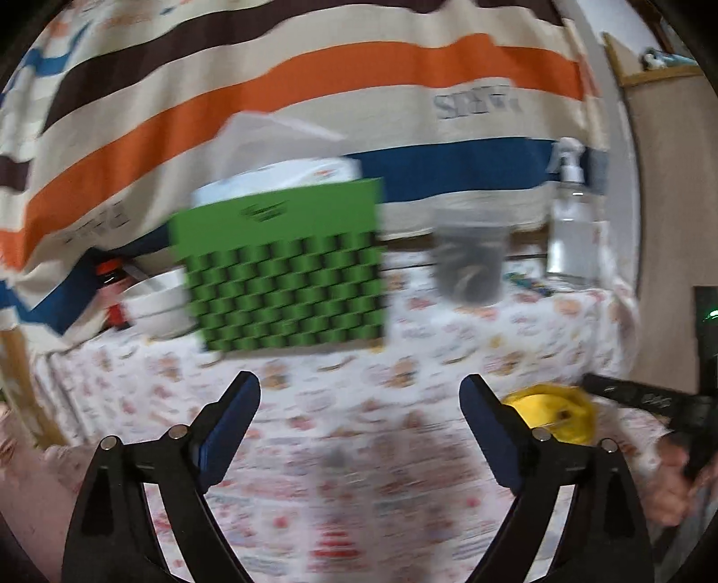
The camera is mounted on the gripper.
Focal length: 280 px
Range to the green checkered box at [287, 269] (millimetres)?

197 millimetres

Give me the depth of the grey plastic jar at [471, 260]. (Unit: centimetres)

25.3 centimetres

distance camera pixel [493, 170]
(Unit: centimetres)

26.5 centimetres

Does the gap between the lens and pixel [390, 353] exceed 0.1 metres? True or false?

True

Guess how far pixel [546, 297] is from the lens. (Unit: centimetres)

27.3 centimetres

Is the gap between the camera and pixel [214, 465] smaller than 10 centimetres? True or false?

True

